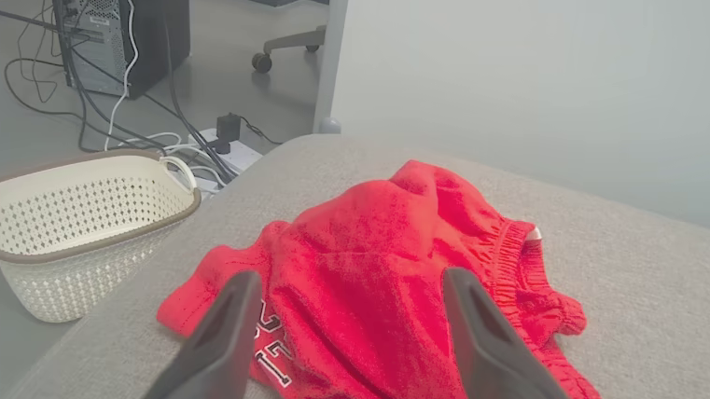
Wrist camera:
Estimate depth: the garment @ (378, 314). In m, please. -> 0.212m
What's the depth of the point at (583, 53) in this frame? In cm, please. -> 64.6cm
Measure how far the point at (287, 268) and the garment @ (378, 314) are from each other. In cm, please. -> 6.1cm
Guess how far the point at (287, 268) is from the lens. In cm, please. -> 24.9cm
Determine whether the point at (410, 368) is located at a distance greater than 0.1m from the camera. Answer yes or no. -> yes
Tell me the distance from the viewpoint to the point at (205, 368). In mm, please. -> 76mm
